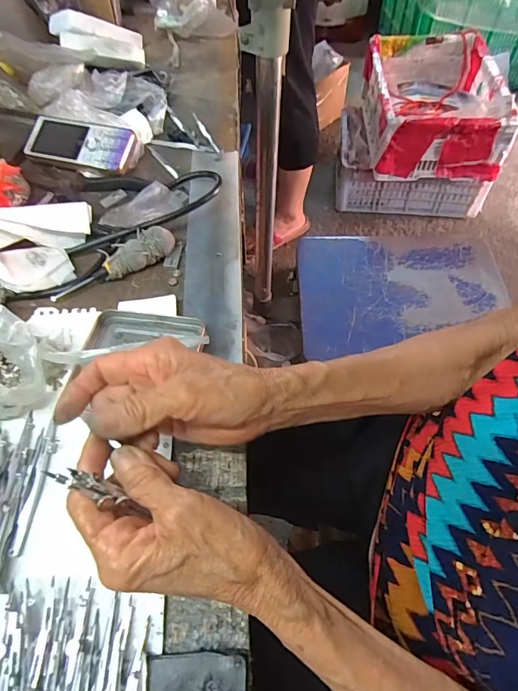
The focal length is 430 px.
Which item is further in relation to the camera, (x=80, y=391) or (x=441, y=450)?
(x=441, y=450)

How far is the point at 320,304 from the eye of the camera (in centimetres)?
106.6

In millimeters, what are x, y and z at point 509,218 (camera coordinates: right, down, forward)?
(797, -403, 1411)

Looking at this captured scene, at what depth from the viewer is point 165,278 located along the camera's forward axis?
409 millimetres

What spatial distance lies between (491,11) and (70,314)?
74.28 inches

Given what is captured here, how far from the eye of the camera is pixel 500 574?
23.0cm

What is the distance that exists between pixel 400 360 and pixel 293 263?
3.479ft

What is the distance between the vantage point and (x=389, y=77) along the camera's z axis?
1.423 meters

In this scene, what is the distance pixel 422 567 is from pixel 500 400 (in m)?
0.127

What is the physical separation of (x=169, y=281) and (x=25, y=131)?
1.116 feet

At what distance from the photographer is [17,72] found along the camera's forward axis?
590 millimetres

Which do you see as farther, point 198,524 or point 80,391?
point 80,391

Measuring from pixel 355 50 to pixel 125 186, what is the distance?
2257 mm

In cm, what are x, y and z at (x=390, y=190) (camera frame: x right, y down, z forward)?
(40.7, -47.9, 136.1)

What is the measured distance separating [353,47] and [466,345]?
2.428 metres

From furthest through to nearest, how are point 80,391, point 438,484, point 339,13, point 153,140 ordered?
point 339,13, point 153,140, point 438,484, point 80,391

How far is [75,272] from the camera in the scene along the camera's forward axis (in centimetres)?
41.1

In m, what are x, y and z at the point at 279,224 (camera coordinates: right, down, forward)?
(0.061, -0.368, 1.319)

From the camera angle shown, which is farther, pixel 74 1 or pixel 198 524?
pixel 74 1

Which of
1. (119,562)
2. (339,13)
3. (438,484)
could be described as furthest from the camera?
(339,13)

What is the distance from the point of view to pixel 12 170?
0.419 meters

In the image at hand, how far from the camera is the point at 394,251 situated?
3.834 feet

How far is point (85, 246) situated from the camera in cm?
42.3
